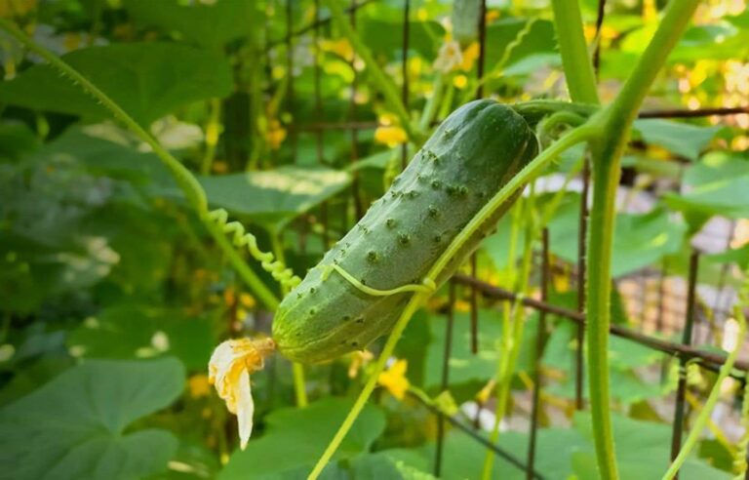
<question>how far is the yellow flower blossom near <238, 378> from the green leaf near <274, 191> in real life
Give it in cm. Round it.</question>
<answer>Approx. 24cm</answer>
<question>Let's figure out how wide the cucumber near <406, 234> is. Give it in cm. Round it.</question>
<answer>Approx. 3cm</answer>
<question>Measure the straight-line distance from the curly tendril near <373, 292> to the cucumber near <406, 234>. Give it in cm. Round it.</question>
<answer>Approx. 2cm</answer>
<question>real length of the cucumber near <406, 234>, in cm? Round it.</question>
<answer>Approx. 10cm</answer>
